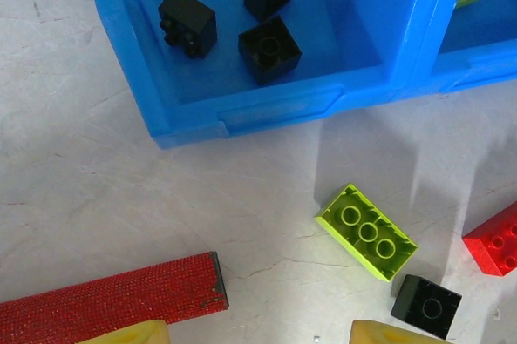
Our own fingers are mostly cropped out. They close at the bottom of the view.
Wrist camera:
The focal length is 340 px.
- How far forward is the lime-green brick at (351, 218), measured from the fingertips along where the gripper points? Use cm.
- Roughly 13.8 centimetres ahead of the tips.
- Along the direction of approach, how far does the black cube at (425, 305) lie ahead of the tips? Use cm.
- 10.6 centimetres more.
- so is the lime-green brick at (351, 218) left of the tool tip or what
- no
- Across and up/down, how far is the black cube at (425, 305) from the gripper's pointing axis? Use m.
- The sideways and vertical offset from the gripper's axis to the black cube at (425, 305) is 0.111 metres to the right and 0.082 metres down.
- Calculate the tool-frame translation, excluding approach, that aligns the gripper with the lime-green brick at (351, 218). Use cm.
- Go 6.4 centimetres to the right and 3.4 centimetres down.
